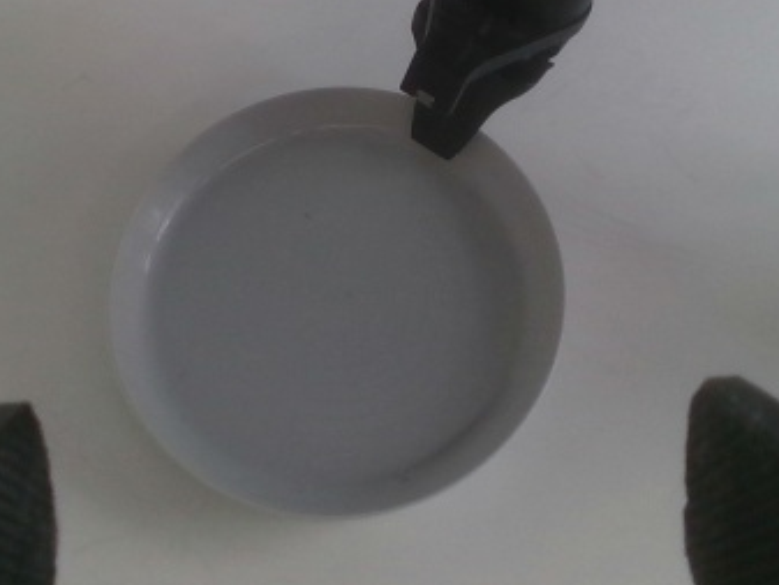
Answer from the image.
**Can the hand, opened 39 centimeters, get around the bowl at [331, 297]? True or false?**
true

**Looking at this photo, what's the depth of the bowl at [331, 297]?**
Somewhere near 47.2 centimeters.

